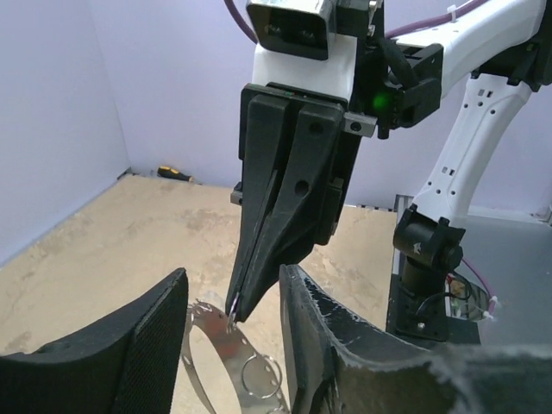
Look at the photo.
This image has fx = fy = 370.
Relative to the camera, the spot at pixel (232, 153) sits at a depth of 0.934 m.
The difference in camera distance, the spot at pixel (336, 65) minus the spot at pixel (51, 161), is -0.598 m.
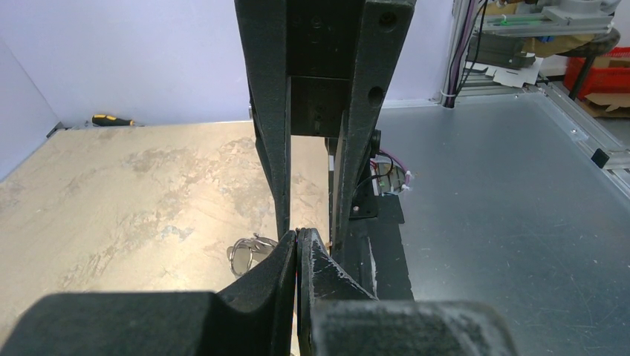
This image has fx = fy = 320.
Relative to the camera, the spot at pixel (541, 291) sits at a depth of 0.427 m.
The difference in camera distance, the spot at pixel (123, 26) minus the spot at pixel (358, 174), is 0.542 m.
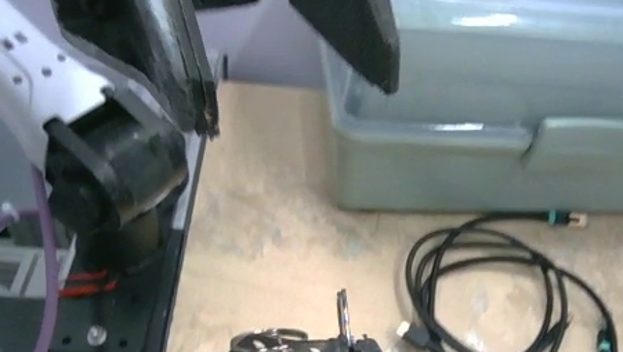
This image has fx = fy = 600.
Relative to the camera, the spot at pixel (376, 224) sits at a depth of 0.568 m.
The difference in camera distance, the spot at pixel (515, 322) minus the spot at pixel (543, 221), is -0.089 m.
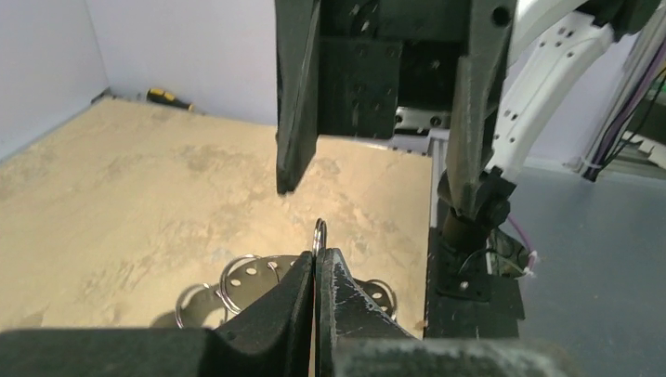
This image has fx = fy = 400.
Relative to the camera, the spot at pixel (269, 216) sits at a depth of 0.611 m.
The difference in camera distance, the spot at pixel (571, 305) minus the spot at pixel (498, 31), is 0.359 m.
